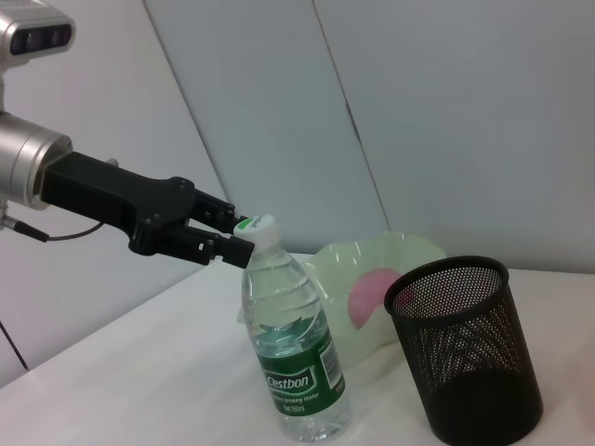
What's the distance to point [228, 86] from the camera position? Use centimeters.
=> 83.8 centimeters.
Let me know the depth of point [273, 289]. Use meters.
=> 0.405 meters.
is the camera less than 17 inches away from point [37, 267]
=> No.
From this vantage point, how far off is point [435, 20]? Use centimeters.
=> 52.3 centimeters.
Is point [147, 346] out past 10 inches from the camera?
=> Yes.
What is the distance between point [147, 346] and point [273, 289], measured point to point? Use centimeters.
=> 39.7 centimeters.
